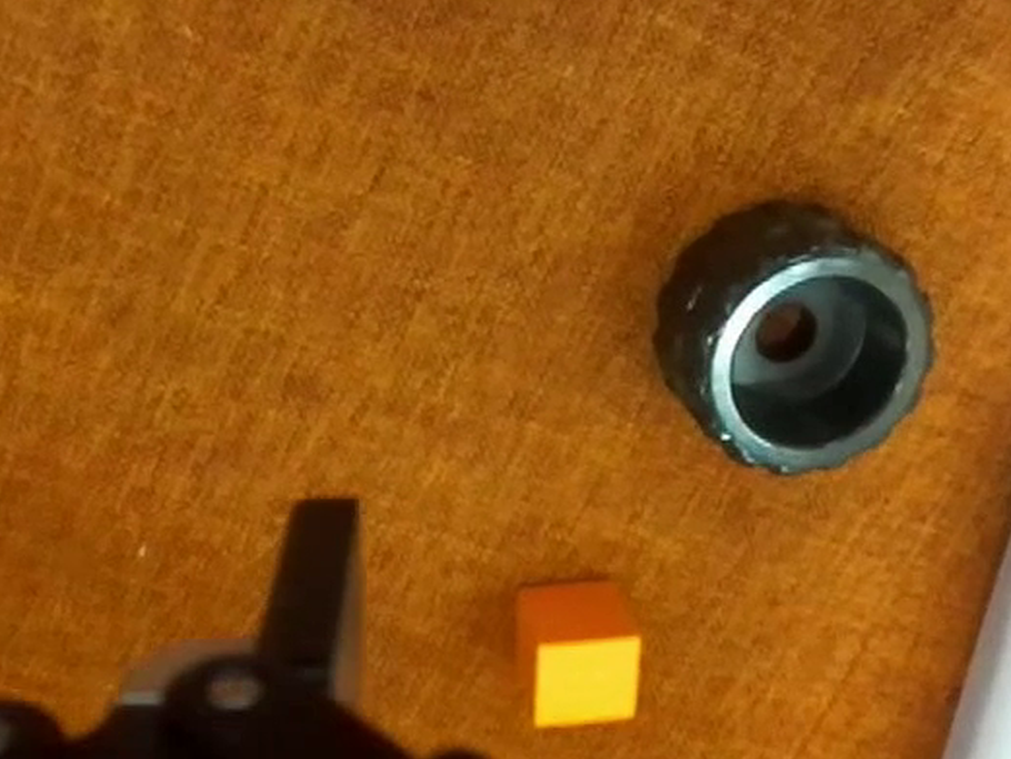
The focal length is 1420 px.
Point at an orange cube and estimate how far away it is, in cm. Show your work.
Position in the image: (573, 614)
Edge pixels: (572, 583), (586, 722)
Span in pixels = sqrt((586 - 572)^2 + (722 - 583)^2) = 140 px
Physical span ≈ 3.5 cm
Depth = focal length * physical span / span in pixels = 1420 * 3.5 / 140 = 35.5 cm
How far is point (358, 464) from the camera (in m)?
0.347
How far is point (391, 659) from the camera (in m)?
0.371
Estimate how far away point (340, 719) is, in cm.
11.2
